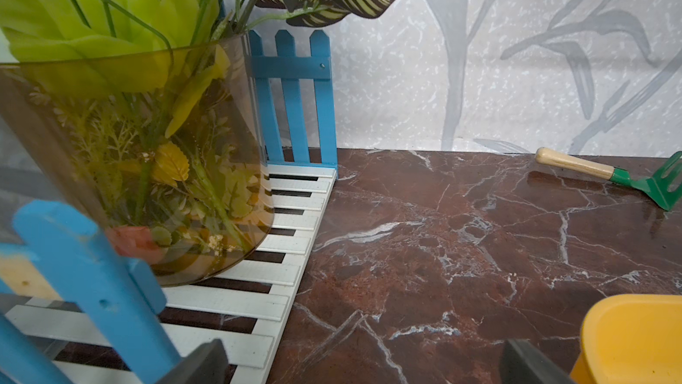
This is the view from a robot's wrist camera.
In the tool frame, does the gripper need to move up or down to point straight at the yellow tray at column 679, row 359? Down.
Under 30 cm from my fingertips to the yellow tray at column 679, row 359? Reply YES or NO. YES.
